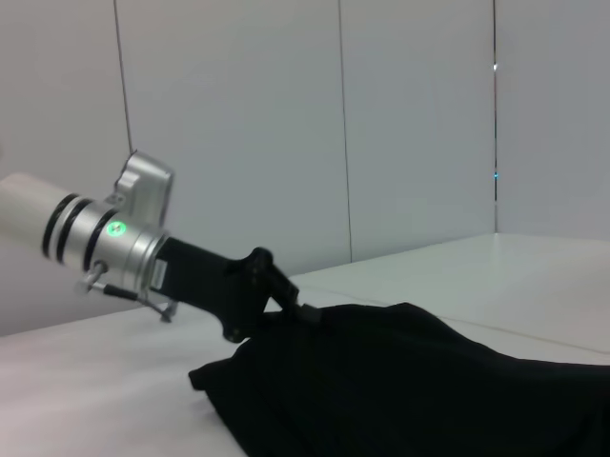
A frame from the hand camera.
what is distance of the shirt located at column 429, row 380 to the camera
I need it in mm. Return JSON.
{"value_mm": 461}

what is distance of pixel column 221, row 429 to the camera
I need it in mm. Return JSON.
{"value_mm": 432}

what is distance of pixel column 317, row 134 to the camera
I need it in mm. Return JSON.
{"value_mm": 1042}

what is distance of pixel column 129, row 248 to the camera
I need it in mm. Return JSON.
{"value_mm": 494}

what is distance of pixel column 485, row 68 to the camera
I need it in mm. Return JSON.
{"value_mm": 1254}

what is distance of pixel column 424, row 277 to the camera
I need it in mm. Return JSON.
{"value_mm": 912}

